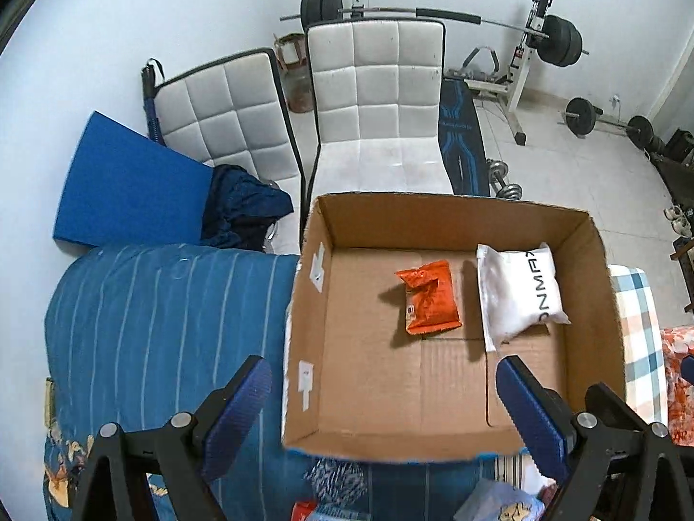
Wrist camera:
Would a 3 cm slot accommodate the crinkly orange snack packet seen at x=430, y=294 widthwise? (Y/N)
N

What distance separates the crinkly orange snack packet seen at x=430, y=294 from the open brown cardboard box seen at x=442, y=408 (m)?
0.140 m

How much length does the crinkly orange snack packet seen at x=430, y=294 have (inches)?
3.2 in

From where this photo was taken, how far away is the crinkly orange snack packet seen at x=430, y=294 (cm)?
33.0 cm

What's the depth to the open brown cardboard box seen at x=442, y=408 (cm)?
32.6 cm

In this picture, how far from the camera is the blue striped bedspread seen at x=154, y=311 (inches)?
14.3 in

